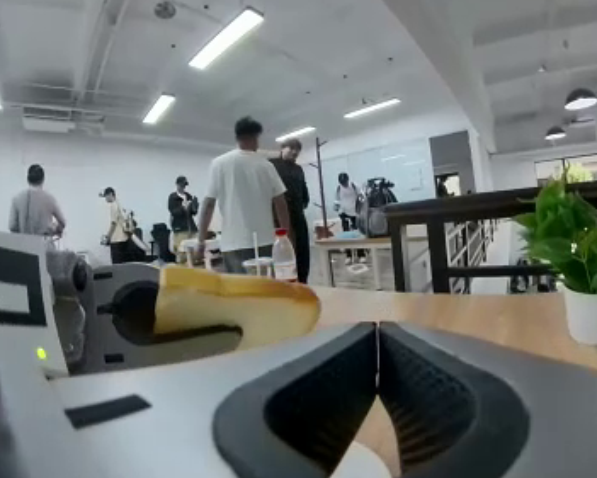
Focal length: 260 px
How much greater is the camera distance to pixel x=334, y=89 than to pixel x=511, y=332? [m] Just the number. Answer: 4.86
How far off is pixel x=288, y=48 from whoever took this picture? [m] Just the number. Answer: 3.71
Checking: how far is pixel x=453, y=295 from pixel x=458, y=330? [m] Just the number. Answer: 0.20
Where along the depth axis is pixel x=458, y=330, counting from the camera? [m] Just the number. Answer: 0.44
